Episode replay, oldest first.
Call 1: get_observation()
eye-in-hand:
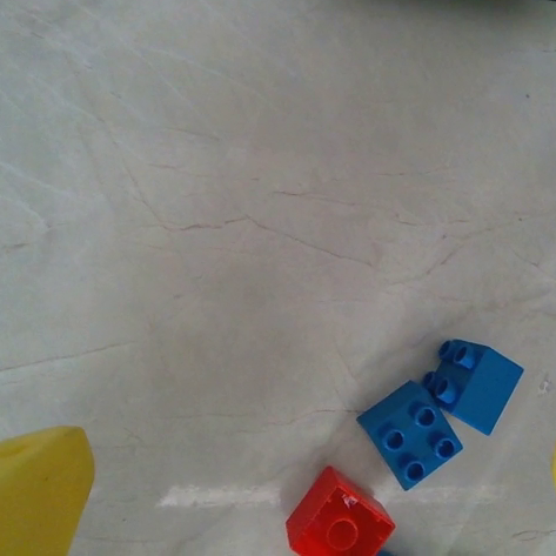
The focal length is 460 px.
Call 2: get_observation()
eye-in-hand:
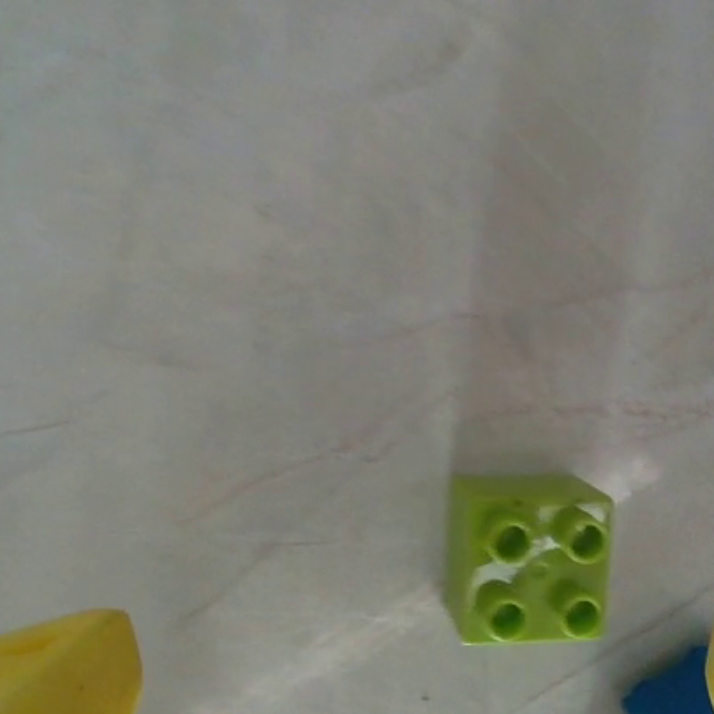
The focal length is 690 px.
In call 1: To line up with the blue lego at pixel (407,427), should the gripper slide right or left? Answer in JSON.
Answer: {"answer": "right"}
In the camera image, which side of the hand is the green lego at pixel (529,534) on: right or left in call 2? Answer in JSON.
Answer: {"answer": "right"}
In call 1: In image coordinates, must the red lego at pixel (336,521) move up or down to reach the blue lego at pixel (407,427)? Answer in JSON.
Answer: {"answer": "up"}
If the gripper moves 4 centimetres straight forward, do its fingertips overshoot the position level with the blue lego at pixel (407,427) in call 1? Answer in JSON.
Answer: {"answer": false}
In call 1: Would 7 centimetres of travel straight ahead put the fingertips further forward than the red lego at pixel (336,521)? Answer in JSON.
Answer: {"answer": true}
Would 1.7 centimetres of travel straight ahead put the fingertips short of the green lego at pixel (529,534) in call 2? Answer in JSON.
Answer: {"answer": true}
